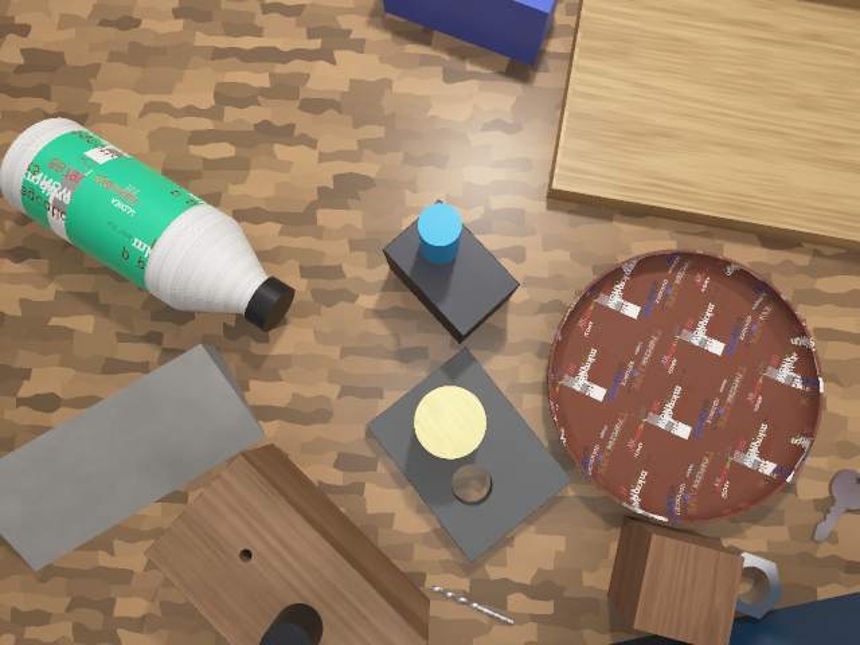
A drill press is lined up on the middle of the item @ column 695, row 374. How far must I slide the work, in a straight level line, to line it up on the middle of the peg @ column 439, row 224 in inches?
6
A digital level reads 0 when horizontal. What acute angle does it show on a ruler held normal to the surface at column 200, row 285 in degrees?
51
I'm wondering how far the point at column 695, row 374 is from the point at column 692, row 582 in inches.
5
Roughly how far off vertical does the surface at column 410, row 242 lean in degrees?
90
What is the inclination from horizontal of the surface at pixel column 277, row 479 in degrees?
90
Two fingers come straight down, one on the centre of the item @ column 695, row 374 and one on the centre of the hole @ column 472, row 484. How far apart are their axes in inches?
5
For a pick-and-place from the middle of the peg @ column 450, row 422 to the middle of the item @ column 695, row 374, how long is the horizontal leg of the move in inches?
5
